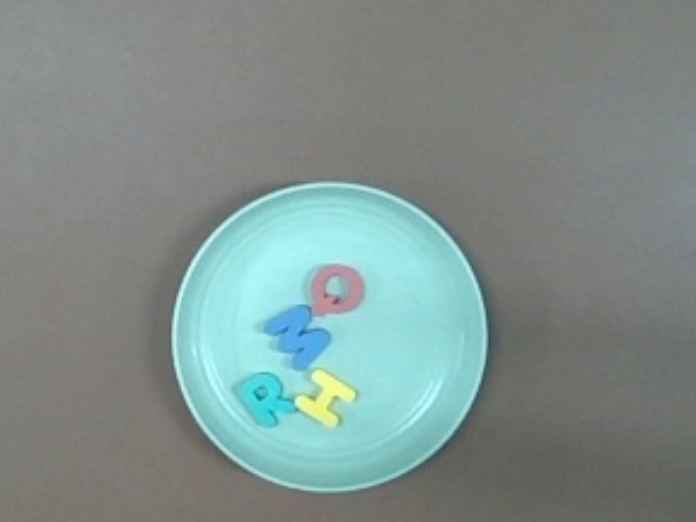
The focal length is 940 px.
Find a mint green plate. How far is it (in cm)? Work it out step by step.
Location: (412, 349)
Edge pixels: (172, 338), (486, 338)
Size in the image = 486 - 172 = 314 px
Real size ≈ 20.0 cm
Depth = focal length · real size / size in the image = 940 · 20.0 / 314 = 59.9 cm
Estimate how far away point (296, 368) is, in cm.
61.8
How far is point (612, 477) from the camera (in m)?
0.624
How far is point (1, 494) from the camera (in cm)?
64.2
